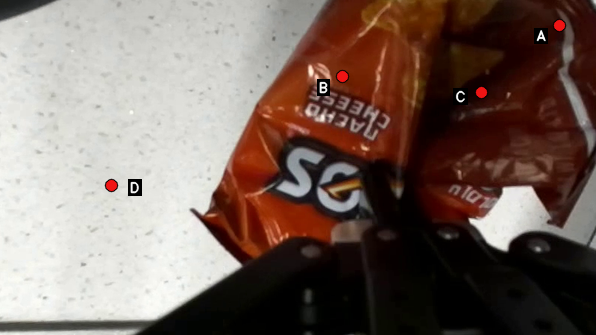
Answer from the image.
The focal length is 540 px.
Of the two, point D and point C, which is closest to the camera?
point C
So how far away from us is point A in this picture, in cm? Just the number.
14.6
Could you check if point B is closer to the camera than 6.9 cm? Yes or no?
no
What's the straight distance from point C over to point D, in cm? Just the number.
19.4
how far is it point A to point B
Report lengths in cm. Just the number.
5.9
